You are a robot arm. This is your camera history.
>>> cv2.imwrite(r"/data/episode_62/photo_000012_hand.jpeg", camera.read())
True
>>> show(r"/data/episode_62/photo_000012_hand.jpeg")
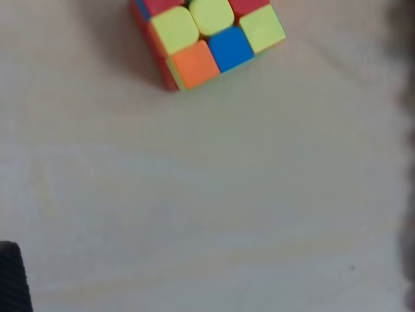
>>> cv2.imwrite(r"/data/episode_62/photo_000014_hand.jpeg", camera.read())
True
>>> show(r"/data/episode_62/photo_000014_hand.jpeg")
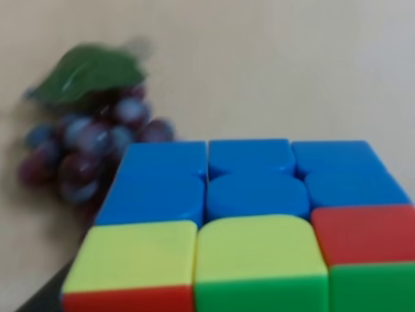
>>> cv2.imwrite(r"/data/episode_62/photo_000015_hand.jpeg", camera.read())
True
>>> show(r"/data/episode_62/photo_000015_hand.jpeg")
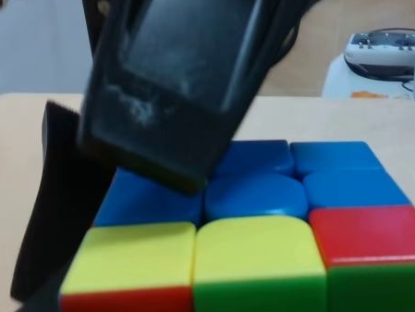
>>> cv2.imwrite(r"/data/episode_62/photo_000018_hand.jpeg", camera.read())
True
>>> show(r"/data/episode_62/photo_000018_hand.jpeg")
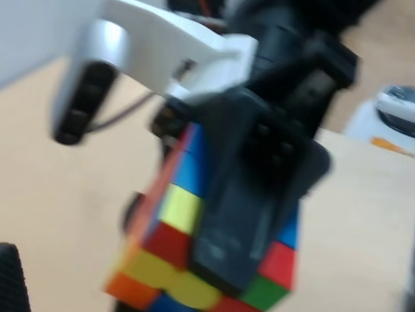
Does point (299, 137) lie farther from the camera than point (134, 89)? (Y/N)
N
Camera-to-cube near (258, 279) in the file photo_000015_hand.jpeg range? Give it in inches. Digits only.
3
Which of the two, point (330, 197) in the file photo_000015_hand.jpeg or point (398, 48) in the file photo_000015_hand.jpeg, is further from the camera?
point (398, 48) in the file photo_000015_hand.jpeg
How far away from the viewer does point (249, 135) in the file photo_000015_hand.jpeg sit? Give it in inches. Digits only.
25
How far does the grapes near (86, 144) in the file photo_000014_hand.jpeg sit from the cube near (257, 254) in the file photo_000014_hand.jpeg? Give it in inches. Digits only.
10
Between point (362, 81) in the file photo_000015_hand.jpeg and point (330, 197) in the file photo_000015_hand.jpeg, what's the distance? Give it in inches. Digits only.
42
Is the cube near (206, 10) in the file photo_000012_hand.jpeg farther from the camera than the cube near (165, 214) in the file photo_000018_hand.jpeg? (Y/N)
Y
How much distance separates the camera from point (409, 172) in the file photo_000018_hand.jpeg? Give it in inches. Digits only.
29
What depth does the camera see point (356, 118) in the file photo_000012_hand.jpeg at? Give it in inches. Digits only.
13
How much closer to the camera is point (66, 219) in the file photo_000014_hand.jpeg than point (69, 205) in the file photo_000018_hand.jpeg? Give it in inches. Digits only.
10
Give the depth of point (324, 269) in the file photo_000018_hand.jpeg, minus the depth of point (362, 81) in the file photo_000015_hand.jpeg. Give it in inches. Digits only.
-21
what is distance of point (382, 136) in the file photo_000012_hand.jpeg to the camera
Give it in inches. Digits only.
13
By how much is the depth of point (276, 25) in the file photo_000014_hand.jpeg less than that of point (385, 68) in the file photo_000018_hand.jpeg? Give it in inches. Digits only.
90
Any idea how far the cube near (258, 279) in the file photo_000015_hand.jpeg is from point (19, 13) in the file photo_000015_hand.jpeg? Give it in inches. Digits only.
37
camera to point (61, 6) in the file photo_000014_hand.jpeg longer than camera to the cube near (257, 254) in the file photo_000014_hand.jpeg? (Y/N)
Y
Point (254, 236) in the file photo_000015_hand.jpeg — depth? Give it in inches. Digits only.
3
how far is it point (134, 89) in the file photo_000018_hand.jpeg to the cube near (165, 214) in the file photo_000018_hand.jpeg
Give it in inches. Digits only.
26
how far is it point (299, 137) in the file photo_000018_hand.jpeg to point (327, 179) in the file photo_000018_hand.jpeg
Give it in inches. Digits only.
20
